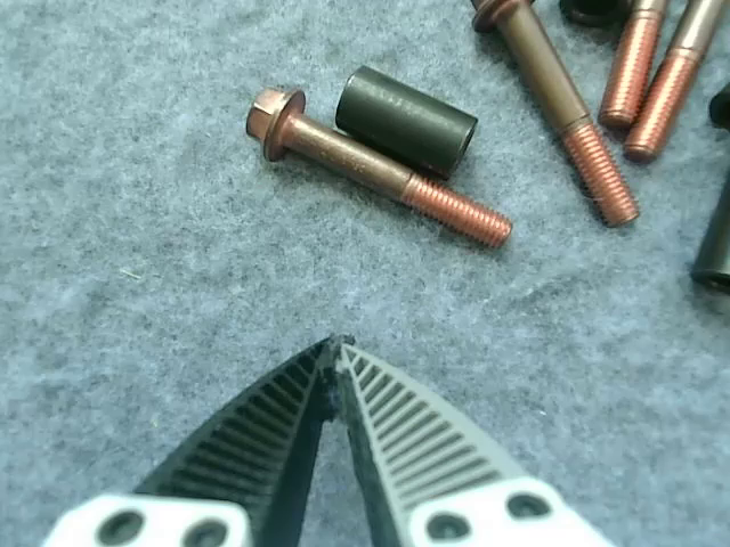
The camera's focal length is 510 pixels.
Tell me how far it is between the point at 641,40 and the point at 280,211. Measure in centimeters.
About 10.7 cm.
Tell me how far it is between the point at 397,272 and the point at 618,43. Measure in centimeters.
About 8.7 cm.
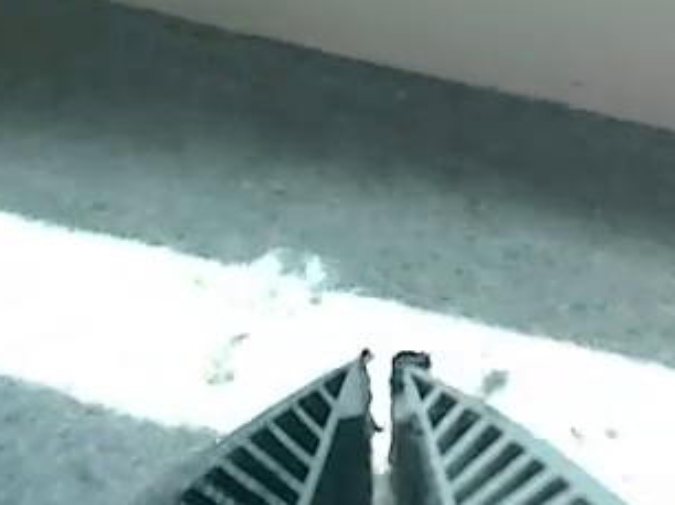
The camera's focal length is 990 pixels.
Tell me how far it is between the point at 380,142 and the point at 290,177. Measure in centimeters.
About 5.2 cm.
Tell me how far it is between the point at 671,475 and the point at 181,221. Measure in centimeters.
About 20.0 cm.
